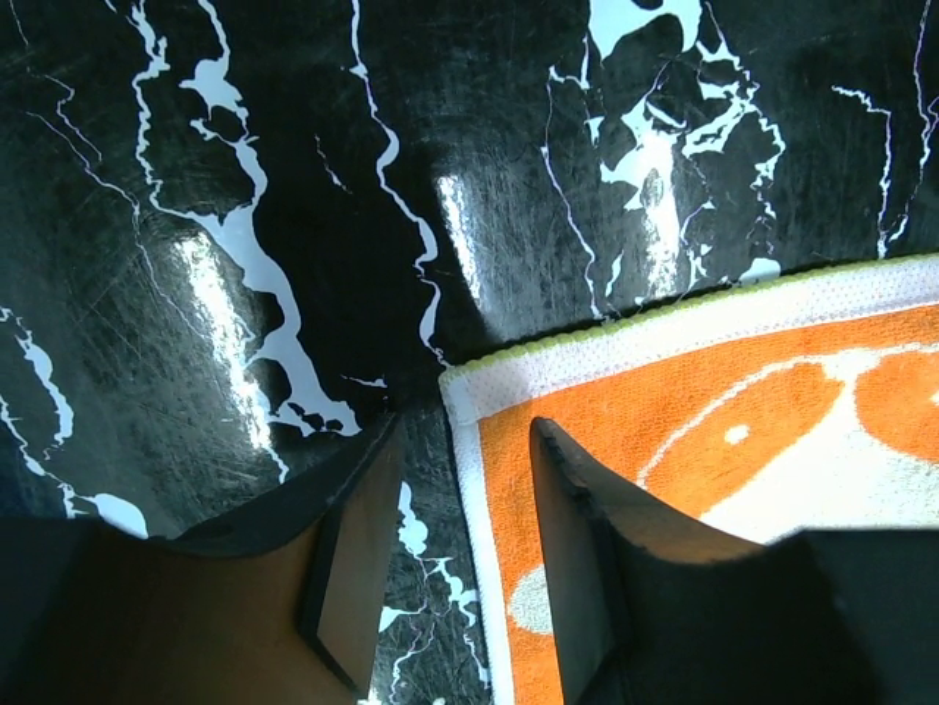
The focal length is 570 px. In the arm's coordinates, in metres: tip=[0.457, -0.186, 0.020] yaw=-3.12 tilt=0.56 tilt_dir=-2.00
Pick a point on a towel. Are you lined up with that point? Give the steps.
Towel: pixel (771, 407)
Spot straight below the gripper: (458, 420)
Error right in the picture ≈ 0.097 m
Error up in the picture ≈ -0.004 m
Picture right, in the arm's axes = (cos(yaw), sin(yaw)) = (cos(-3.12), sin(-3.12)) = (-1.000, -0.022)
Picture up, in the arm's axes = (-sin(yaw), cos(yaw)) = (0.022, -1.000)
Move = error right · picture right + error up · picture up = 0.097 · (-1.000, -0.022) + (-0.004) · (0.022, -1.000) = (-0.097, 0.002) m
Target = tip + move = (0.457, -0.186) + (-0.097, 0.002) = (0.360, -0.184) m
Length of the move = √((-0.097)² + 0.002²) = 0.097 m
Lined up (within 0.02 m)? 0.097 ≥ 0.02, so no
